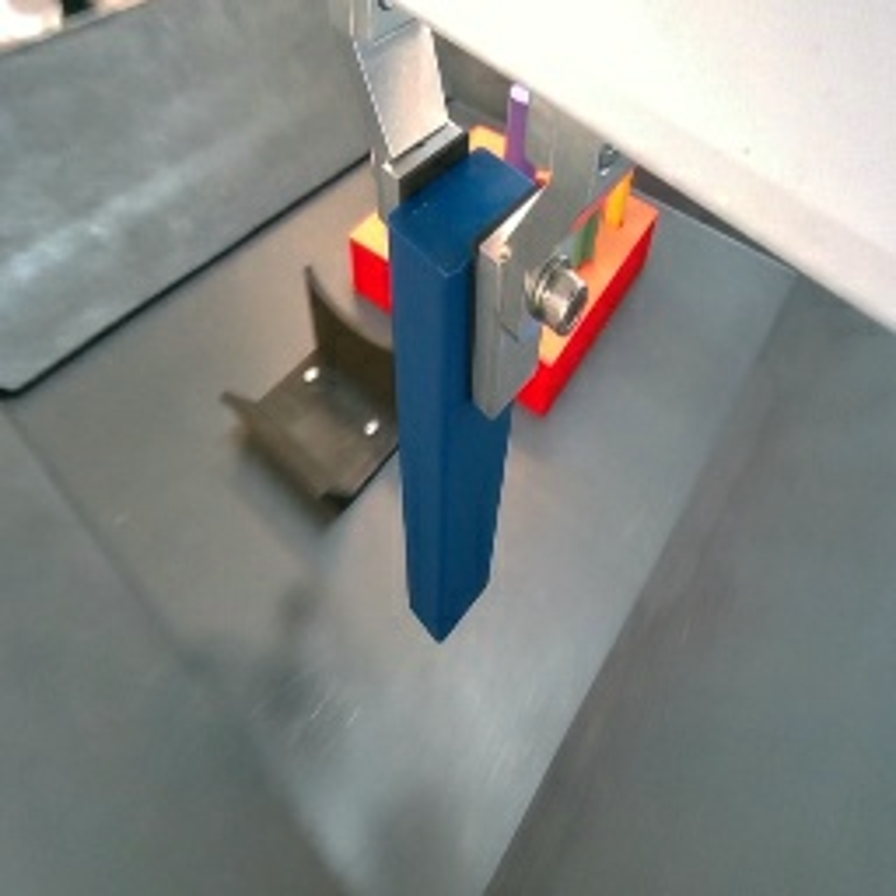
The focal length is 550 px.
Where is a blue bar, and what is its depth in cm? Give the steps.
Location: (453, 456)
Edge pixels: (423, 620), (464, 163)
Apparent span = √((464 − 423)² + (620 − 163)²) = 459 px
Actual span ≈ 14.4 cm
Depth = focal length × actual span / apparent span = 550 × 14.4 / 459 = 17.3 cm
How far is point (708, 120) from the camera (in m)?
0.068
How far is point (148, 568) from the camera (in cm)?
40.5
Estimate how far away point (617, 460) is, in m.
0.464
